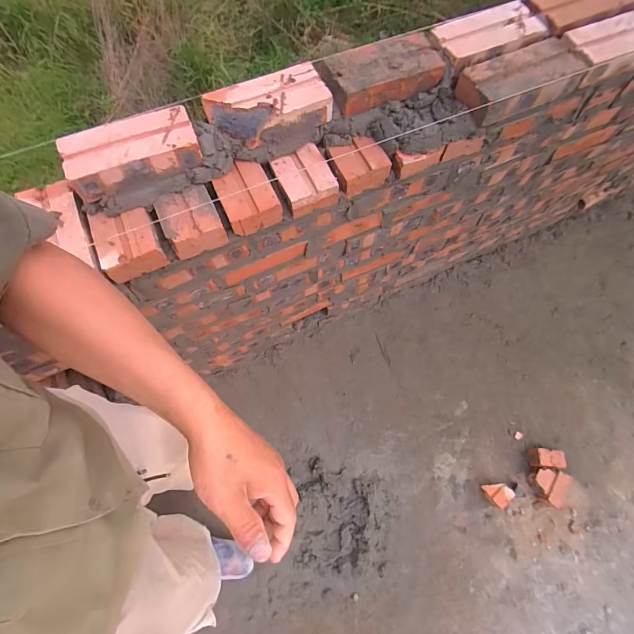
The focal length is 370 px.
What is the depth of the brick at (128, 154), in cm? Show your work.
Opposite edges: (64, 175), (195, 134)
Physical size ≈ 22.1 cm
Size in the image = sqrt((195 - 64)^2 + (175 - 134)^2) = 137 px
Depth = focal length * physical size / size in the image = 370 * 22.1 / 137 = 59.7 cm
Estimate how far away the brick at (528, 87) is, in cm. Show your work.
Opposite edges: (461, 103), (581, 59)
Physical size ≈ 22.7 cm
Size in the image = sqrt((581 - 461)^2 + (103 - 59)^2) = 128 px
Depth = focal length * physical size / size in the image = 370 * 22.7 / 128 = 65.6 cm
